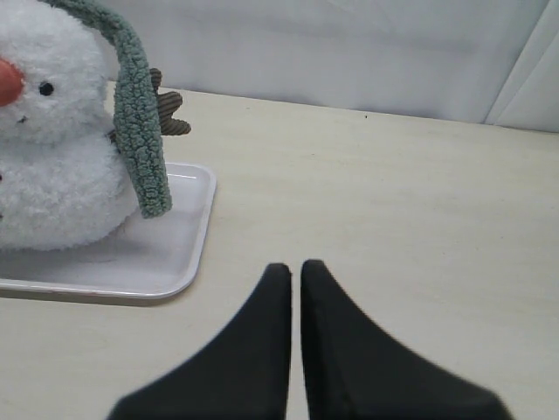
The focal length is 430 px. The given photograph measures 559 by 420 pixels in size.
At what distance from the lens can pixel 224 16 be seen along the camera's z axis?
2.052 feet

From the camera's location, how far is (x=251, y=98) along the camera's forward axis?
70.1 cm

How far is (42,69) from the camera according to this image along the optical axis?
276 millimetres

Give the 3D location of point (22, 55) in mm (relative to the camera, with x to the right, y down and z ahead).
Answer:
(-157, -84, 267)

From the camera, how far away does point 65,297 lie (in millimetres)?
335

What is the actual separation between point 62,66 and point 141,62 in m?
0.050

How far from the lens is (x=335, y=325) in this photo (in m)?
0.081

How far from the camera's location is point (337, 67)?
0.673 metres

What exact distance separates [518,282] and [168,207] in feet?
1.104

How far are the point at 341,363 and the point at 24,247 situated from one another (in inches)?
13.57

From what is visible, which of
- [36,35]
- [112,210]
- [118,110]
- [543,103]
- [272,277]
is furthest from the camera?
[543,103]

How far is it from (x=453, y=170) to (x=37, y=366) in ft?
1.698

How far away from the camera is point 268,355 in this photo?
70mm

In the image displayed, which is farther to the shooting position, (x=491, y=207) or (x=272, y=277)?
(x=491, y=207)

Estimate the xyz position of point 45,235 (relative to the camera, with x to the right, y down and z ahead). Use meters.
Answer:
(-0.177, 0.033, 0.331)

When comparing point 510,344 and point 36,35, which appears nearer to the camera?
point 36,35

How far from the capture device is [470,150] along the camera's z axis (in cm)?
64.4

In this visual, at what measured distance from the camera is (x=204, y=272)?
1.231 feet

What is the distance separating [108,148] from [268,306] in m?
0.284

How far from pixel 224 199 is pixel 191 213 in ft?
0.139

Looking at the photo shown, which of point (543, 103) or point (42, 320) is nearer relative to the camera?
point (42, 320)

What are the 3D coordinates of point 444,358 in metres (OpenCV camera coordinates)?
(0.128, 0.128, 0.337)

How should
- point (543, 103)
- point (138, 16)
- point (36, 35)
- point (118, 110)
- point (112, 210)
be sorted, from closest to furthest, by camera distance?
point (36, 35), point (118, 110), point (112, 210), point (138, 16), point (543, 103)
